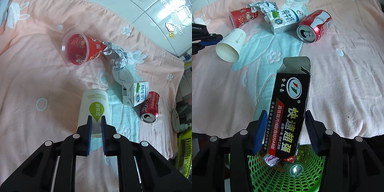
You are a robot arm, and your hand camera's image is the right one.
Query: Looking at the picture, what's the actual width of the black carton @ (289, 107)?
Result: roughly 0.040 metres
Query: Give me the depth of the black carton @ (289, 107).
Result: 0.109 metres from the camera.
